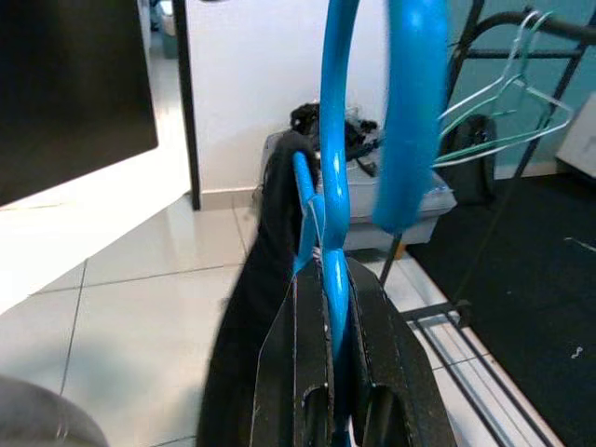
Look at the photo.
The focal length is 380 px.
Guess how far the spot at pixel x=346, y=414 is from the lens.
2.8 inches.
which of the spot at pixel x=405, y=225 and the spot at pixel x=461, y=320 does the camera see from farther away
The spot at pixel x=461, y=320.
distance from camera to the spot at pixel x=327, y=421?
2.5 inches.
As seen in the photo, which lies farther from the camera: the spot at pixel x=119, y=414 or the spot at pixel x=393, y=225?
The spot at pixel x=119, y=414.
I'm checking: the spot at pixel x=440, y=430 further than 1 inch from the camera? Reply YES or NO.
YES.
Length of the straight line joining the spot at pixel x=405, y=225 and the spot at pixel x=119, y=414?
38.6 inches.
